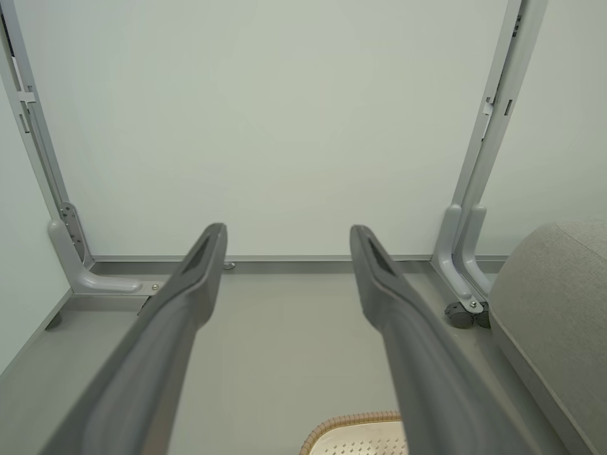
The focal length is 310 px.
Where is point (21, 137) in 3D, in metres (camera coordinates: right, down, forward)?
(-0.507, -0.162, 0.503)

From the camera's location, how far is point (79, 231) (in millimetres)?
733

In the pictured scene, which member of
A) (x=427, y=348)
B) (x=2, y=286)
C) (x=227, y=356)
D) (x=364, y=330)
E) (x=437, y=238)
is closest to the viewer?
(x=427, y=348)

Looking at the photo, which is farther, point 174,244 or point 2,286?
point 174,244

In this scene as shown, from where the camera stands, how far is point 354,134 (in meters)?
0.699

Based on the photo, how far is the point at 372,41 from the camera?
1.996ft

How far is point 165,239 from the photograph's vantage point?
0.781 meters

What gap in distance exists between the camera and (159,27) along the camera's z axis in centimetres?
54.7

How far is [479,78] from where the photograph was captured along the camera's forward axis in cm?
67.1

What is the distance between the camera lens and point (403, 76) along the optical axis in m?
0.649

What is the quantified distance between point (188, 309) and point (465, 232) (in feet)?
2.964

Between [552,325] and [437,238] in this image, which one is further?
[437,238]

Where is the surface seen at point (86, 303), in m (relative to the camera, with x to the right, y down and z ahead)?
(-0.539, 0.191, 0.732)

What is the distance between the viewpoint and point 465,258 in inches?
34.48

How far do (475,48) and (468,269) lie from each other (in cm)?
53.3

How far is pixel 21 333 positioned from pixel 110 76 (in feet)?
1.716

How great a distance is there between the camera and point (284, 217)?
78.6 centimetres

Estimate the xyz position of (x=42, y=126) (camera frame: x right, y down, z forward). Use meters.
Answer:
(-0.549, -0.213, 0.596)

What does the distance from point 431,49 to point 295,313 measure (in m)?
0.654

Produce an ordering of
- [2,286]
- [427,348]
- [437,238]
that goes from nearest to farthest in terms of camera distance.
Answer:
[427,348]
[2,286]
[437,238]

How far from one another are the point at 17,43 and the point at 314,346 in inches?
33.77

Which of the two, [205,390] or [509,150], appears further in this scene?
[509,150]

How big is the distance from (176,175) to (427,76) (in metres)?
0.590
